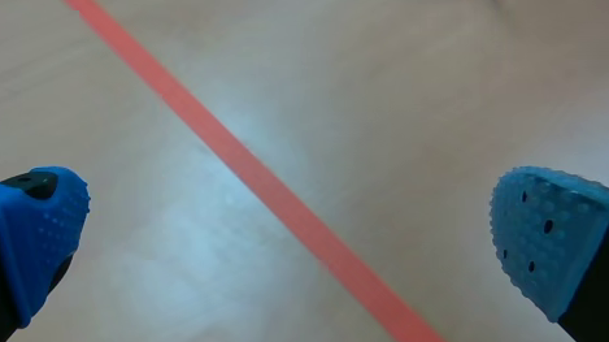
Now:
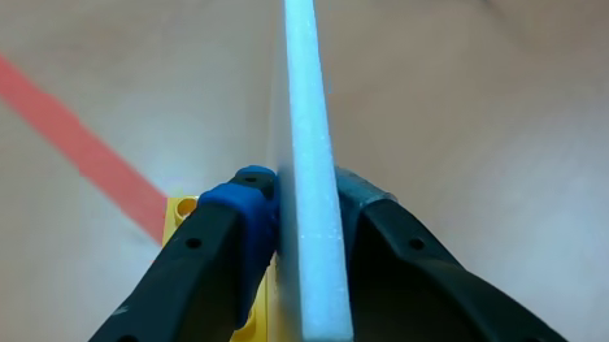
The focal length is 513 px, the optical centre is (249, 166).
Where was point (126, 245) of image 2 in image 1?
[194, 150]
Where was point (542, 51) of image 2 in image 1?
[530, 42]
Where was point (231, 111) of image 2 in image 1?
[274, 70]
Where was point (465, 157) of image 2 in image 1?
[444, 116]
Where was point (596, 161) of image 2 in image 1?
[550, 127]
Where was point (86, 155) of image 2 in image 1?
[171, 92]
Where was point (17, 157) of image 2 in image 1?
[125, 90]
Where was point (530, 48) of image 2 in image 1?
[520, 40]
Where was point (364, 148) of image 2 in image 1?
[368, 103]
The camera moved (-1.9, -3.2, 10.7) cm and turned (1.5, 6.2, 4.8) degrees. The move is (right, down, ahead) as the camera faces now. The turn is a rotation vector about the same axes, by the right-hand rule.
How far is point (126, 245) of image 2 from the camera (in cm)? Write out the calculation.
Same point in image 1: (194, 150)
Lens distortion: small
With the camera's turn undone = (194, 150) rotated by (-1.5, -6.2, -4.8) degrees = (136, 170)
Shift in y = 170 - 245 = -75 px
Pixels from centre = 170 - 166 = 4 px
Depth = (focal length * move down - pixels from centre * move ahead) / shift = (513 * (-3.2) - 4 * 10.7) / (-75) = (-1641.6 - 42.8) / (-75) = -1684.4 / (-75) = 22.5 cm
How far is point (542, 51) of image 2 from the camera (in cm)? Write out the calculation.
Same point in image 1: (530, 42)
Lens distortion: small
With the camera's turn undone = (530, 42) rotated by (-1.5, -6.2, -4.8) degrees = (450, 42)
Shift in x = 450 - 542 = -92 px
Pixels from centre = 450 - 249 = 201 px
Depth = (focal length * move right - pixels from centre * move ahead) / shift = (513 * (-1.9) - 201 * 10.7) / (-92) = (-974.7 - 2150.7) / (-92) = -3125.4 / (-92) = 34.0 cm
